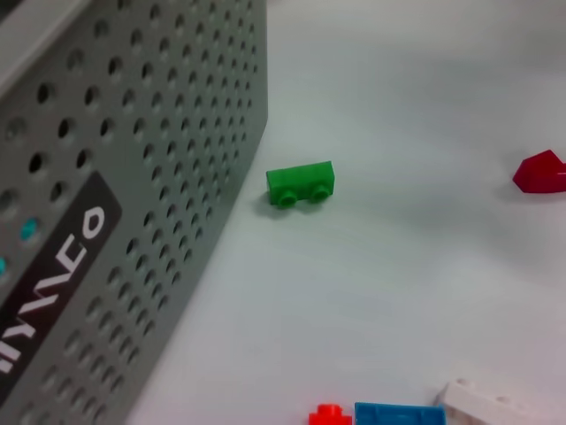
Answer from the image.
Is the green block more than 1.5 inches wide, edge to edge?
No
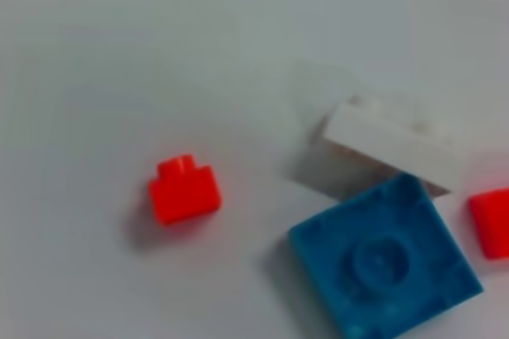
Is the blue block at x=380, y=255 more than 2.8 inches wide, edge to edge?
No
